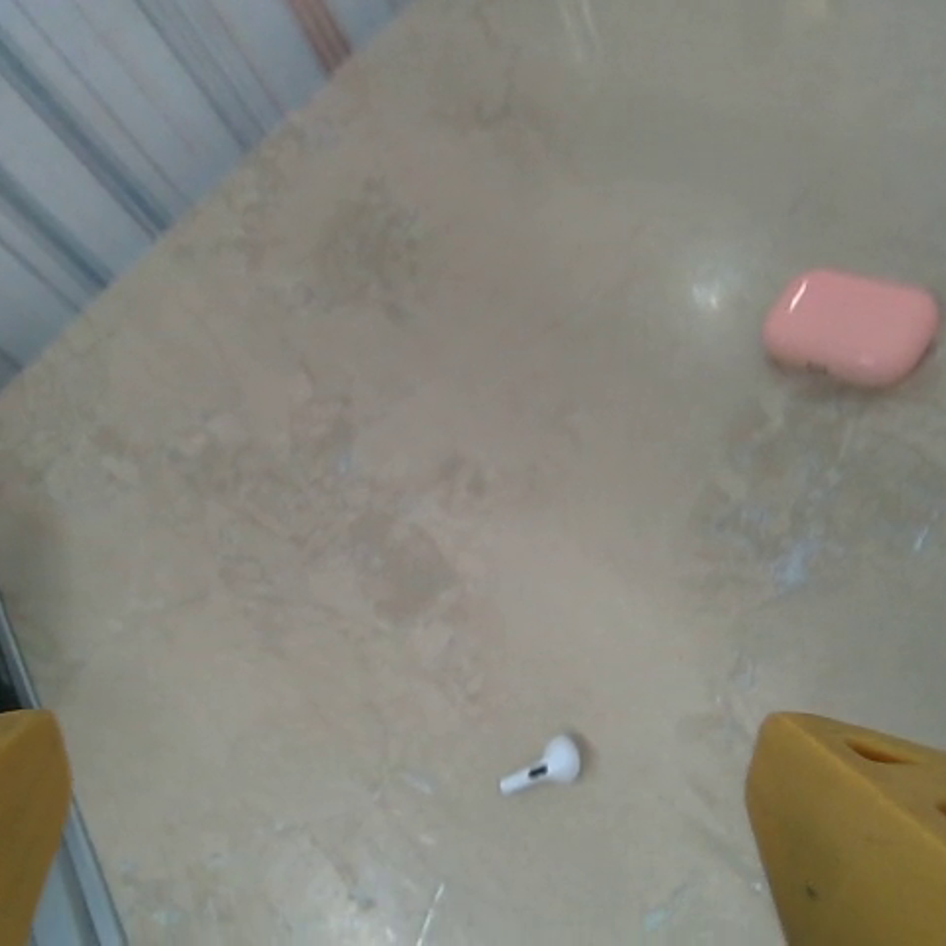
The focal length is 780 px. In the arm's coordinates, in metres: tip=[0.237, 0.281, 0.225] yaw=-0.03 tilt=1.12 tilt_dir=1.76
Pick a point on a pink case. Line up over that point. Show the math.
Pink case: pixel (848, 328)
Going straight down, the gripper lands at: (676, 910)
Offset right in the image ≈ 0.107 m
Offset up in the image ≈ 0.197 m
Image right, in the arm's axes = (cos(yaw), sin(yaw)) = (cos(-0.03), sin(-0.03)) = (1.000, -0.030)
Image up, in the arm's axes = (-sin(yaw), cos(yaw)) = (0.030, 1.000)
Move = offset right * image right + offset up * image up = 0.107 * (1.000, -0.030) + 0.197 * (0.030, 1.000) = (0.113, 0.194) m
New position = tip + move = (0.237, 0.281) + (0.113, 0.194) = (0.350, 0.475) m
Length of the move = sqrt(0.113^2 + 0.194^2) = 0.225 m
Already lined up (within 0.02 m)? 0.225 >= 0.02, so no
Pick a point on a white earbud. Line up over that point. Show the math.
White earbud: pixel (544, 763)
Going straight down, the gripper lands at: (676, 910)
Offset right in the image ≈ -0.037 m
Offset up in the image ≈ 0.049 m
Image right, in the arm's axes = (cos(yaw), sin(yaw)) = (cos(-0.03), sin(-0.03)) = (1.000, -0.030)
Image up, in the arm's axes = (-sin(yaw), cos(yaw)) = (0.030, 1.000)
Move = offset right * image right + offset up * image up = -0.037 * (1.000, -0.030) + 0.049 * (0.030, 1.000) = (-0.036, 0.050) m
New position = tip + move = (0.237, 0.281) + (-0.036, 0.050) = (0.201, 0.331) m
Length of the move = sqrt((-0.036)^2 + 0.050^2) = 0.062 m
Already lined up (within 0.02 m)? 0.062 >= 0.02, so no
